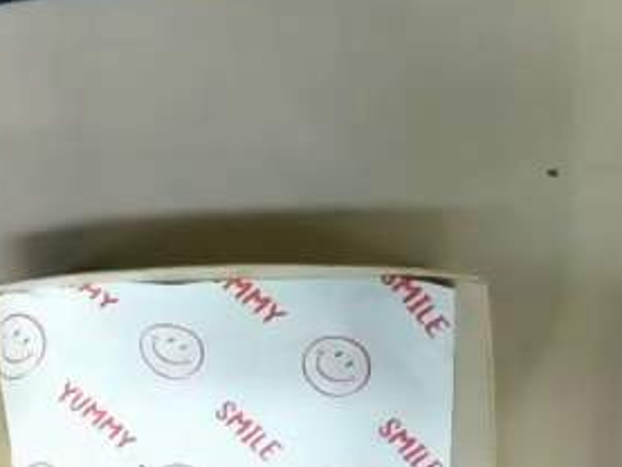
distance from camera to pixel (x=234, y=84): 7.8 inches
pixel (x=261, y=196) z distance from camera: 8.0 inches
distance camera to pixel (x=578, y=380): 8.0 inches
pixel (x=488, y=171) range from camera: 7.6 inches
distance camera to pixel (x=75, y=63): 7.9 inches
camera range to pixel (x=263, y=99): 7.8 inches
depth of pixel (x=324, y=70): 7.6 inches
